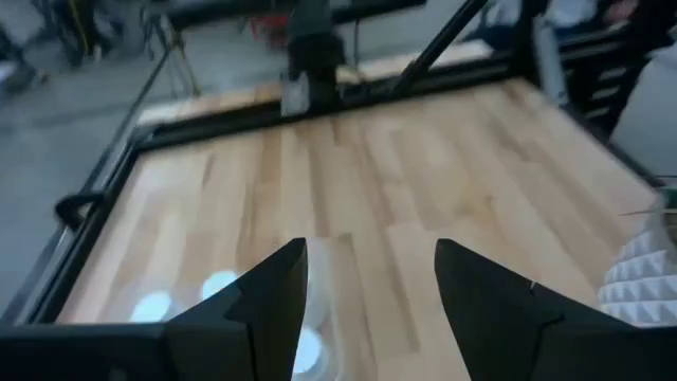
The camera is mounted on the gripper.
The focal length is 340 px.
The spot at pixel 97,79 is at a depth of 3178 mm.
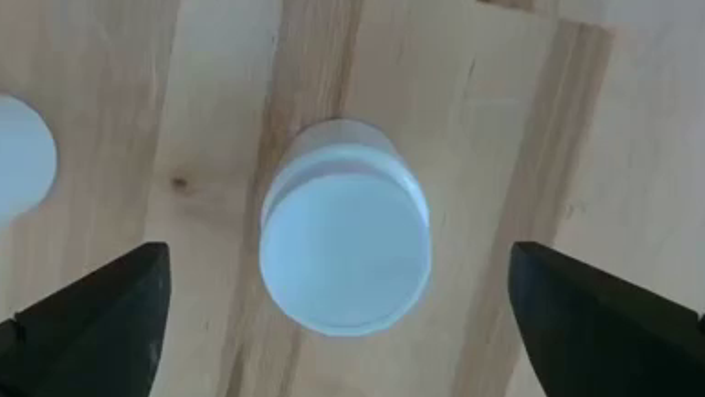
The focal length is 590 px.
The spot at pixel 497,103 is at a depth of 188 mm.
